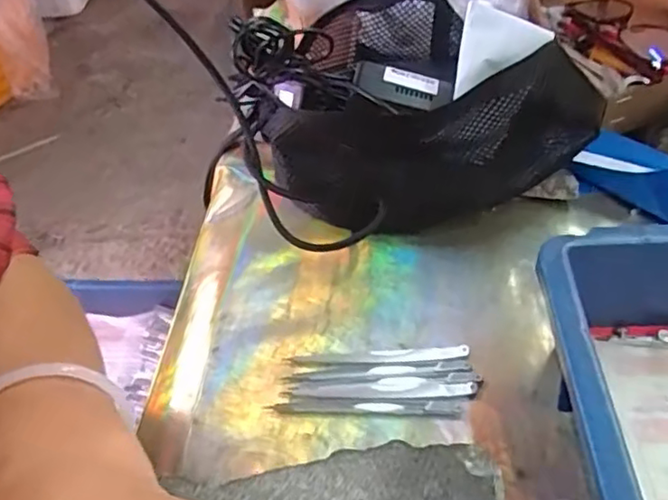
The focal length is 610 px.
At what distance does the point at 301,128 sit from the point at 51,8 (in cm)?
233.3

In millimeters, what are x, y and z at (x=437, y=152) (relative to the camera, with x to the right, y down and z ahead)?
(70, -65, 405)

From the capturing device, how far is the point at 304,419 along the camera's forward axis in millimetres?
347

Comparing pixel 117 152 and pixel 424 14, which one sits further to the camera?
pixel 117 152

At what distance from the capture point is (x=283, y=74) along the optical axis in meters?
0.470

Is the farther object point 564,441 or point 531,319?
point 531,319

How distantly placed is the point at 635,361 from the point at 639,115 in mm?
200

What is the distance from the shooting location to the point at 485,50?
1.263 feet

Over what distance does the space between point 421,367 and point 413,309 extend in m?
0.046

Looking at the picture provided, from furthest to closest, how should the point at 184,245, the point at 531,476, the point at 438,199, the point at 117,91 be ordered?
the point at 117,91, the point at 184,245, the point at 438,199, the point at 531,476

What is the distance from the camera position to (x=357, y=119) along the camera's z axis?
404mm

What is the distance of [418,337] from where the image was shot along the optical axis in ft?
1.229

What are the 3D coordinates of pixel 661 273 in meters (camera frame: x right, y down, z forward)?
(0.179, 0.013, 0.328)

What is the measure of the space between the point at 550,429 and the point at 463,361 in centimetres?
5.9

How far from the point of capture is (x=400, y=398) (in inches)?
13.62

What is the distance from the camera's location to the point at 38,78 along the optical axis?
1876mm

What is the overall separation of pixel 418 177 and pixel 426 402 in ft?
0.492

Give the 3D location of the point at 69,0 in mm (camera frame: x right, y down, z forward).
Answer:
(-990, -940, 2294)

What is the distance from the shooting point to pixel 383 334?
0.380m

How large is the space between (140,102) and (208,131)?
0.489m

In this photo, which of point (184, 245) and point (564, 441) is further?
point (184, 245)

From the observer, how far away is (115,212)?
1443 mm

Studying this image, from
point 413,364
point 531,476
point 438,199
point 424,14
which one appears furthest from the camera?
point 424,14
